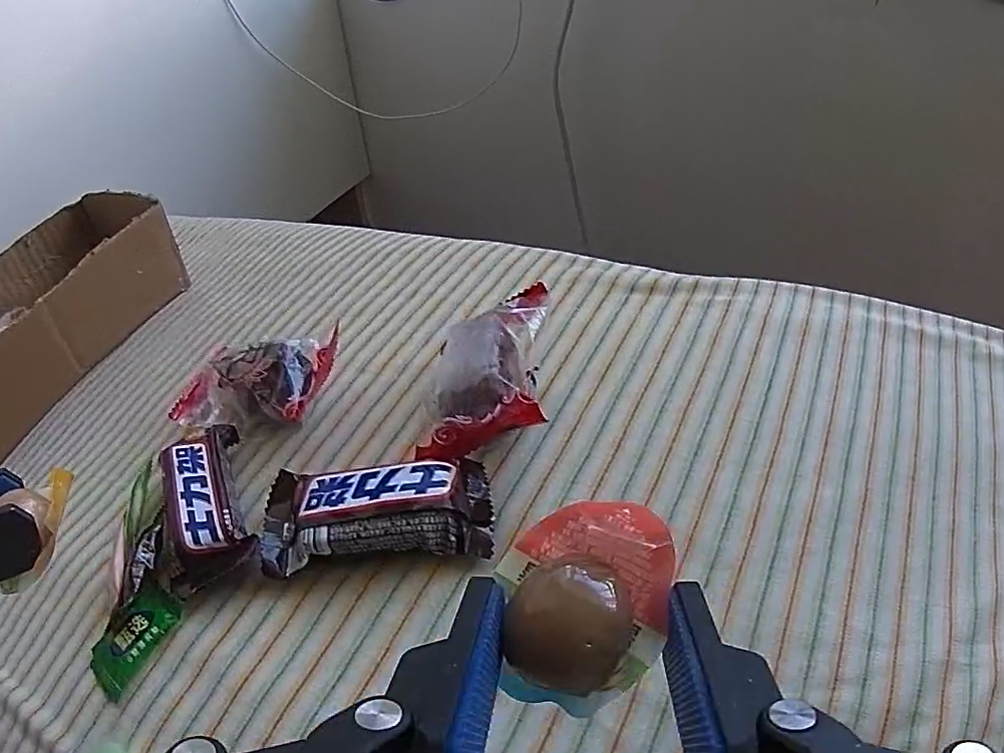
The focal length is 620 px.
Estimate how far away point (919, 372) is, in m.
0.25
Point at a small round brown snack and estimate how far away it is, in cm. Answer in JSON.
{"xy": [569, 616], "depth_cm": 11.0}
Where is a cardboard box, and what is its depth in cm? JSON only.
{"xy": [100, 263], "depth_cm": 26.8}
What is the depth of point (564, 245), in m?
0.71
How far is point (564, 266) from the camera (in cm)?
31.4
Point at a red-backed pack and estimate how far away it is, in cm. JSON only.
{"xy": [484, 381], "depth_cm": 21.1}
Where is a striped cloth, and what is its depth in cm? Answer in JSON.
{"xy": [953, 529], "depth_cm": 19.3}
